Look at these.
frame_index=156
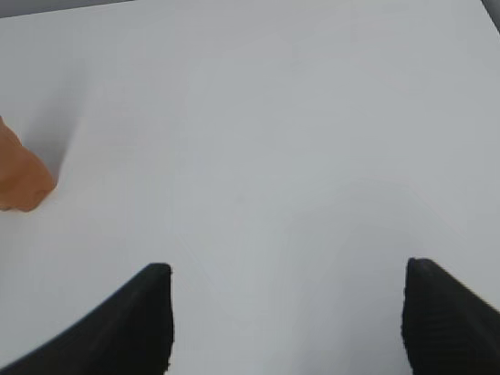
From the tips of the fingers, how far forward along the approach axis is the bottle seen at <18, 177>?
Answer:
about 31.5 cm
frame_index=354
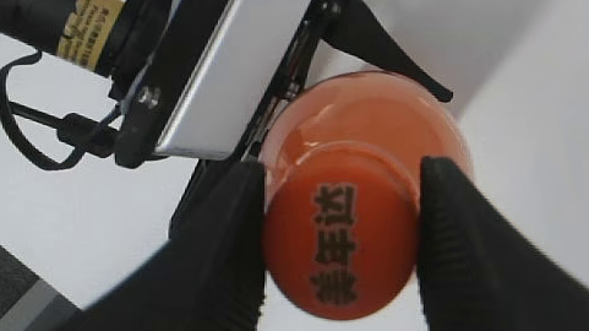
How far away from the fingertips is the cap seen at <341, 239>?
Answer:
about 1.3 cm
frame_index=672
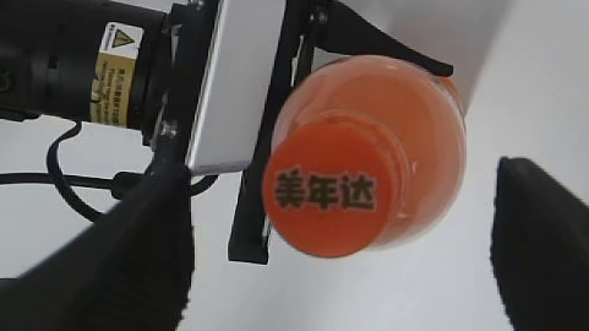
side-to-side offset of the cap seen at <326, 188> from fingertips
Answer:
0.4 cm to the left
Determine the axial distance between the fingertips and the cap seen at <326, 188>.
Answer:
about 0.7 cm
